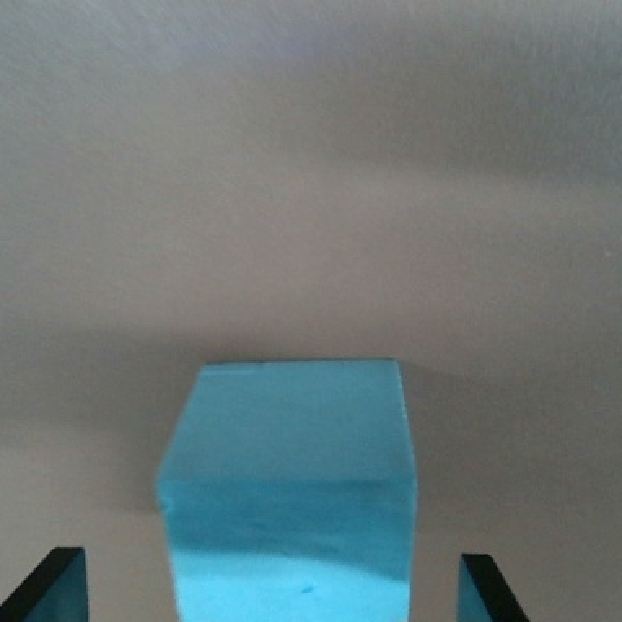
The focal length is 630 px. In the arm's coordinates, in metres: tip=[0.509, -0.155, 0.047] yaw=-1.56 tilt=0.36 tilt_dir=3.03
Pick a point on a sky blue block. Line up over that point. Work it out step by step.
Sky blue block: pixel (289, 505)
Spot straight below the gripper: (273, 584)
Offset right in the picture ~ 0.004 m
Offset up in the picture ~ 0.026 m
Picture right, in the arm's axes = (cos(yaw), sin(yaw)) = (cos(-1.56), sin(-1.56)) = (0.011, -1.000)
Picture up, in the arm's axes = (-sin(yaw), cos(yaw)) = (1.000, 0.011)
Move = offset right * picture right + offset up * picture up = 0.004 * (0.011, -1.000) + 0.026 * (1.000, 0.011) = (0.026, -0.004) m
Goal = tip + move = (0.509, -0.155) + (0.026, -0.004) = (0.535, -0.159) m
Distance to move = sqrt(0.026**2 + (-0.004)**2) = 0.026 m
Lined up before moving (within 0.02 m)? 0.026 >= 0.02, so no
